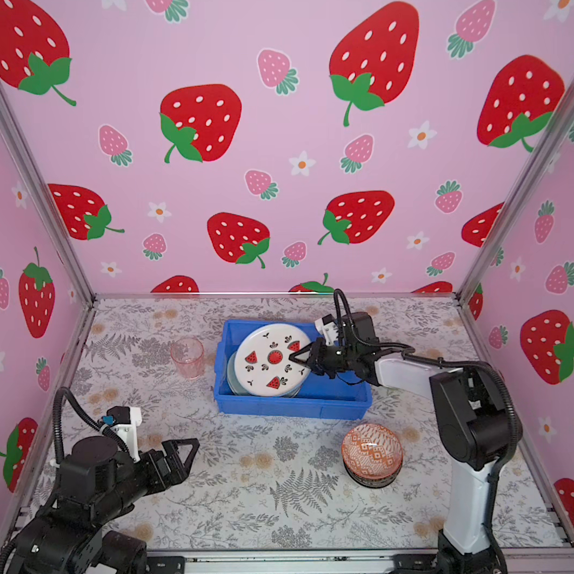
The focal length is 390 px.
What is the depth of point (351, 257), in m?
1.175
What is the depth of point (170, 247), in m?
1.145
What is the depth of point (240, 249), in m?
1.149
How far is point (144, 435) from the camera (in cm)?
94.6
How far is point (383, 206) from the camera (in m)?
1.048
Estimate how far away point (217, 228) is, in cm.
109.9
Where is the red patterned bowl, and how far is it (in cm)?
(372, 454), 83.7 cm
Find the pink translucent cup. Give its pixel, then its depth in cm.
(188, 354), 109.1 cm
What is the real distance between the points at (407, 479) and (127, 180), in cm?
97.1
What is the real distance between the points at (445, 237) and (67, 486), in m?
1.098
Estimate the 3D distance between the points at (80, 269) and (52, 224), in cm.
17.8
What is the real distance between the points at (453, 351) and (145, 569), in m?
0.928
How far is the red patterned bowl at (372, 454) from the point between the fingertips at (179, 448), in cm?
40.9
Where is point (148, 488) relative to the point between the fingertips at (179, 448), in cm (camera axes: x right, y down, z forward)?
-2.9, 3.3, -10.0
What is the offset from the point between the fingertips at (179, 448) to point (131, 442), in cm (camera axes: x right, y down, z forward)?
-5.9, -3.4, -8.5
